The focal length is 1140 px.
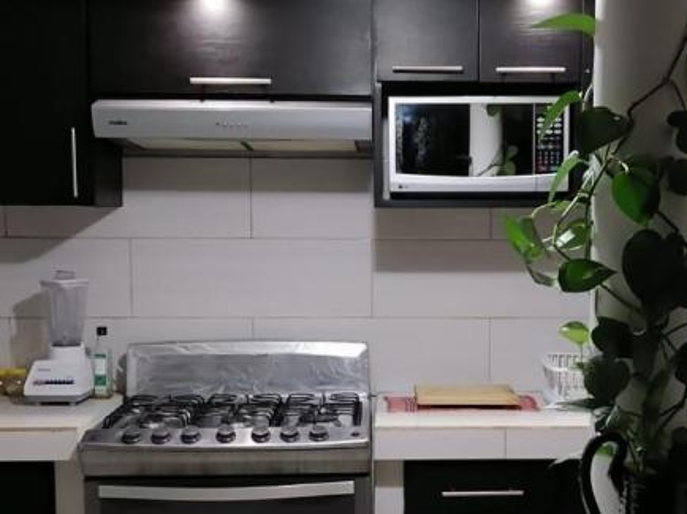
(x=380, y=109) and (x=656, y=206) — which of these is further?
(x=380, y=109)

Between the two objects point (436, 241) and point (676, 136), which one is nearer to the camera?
point (676, 136)

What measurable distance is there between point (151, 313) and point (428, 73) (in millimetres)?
1186

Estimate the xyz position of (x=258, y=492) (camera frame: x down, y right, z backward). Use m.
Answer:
(0.62, -0.22, -3.02)

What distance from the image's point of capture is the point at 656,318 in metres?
1.46

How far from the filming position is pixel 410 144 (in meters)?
3.28

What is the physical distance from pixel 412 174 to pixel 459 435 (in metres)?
0.76

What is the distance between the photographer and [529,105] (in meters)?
3.25

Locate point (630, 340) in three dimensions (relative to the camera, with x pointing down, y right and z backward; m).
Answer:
(0.11, 0.38, -1.47)

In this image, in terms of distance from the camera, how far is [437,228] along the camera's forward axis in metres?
3.67

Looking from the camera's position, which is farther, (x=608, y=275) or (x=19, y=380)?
(x=19, y=380)

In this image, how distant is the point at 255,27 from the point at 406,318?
40.6 inches

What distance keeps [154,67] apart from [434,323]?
3.86 ft

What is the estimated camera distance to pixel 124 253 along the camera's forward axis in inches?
146

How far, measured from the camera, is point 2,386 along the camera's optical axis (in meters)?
3.60

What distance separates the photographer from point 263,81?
3.29 meters

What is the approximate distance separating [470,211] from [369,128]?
565mm

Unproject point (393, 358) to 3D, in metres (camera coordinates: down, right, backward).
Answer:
(0.33, 0.16, -3.70)

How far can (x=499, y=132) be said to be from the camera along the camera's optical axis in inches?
128

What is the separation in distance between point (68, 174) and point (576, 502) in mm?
1700

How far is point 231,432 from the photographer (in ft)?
10.2
